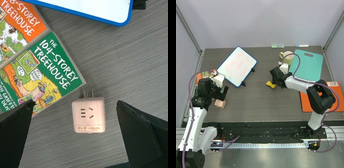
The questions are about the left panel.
- Tell me the distance from the viewpoint to the pink plug cube @ (x=89, y=114).
Options: 9.4 inches | 5.0 inches
- 9.4 inches
- The spot at (x=153, y=112) vs the spot at (x=22, y=132): is the first one farther from the camera?
Options: No | Yes
- Yes
- For the spot at (x=46, y=51) and the spot at (x=142, y=146), which is farther from the camera?
Options: the spot at (x=142, y=146) | the spot at (x=46, y=51)
- the spot at (x=46, y=51)
